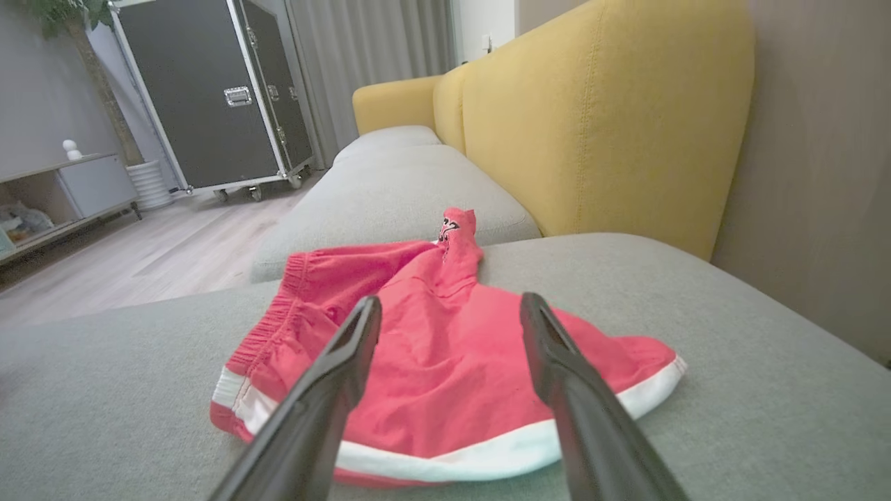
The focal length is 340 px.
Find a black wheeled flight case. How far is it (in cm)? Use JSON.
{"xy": [216, 91], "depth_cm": 211.6}
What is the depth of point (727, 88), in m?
0.49
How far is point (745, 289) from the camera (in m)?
0.33
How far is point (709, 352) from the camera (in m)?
0.24
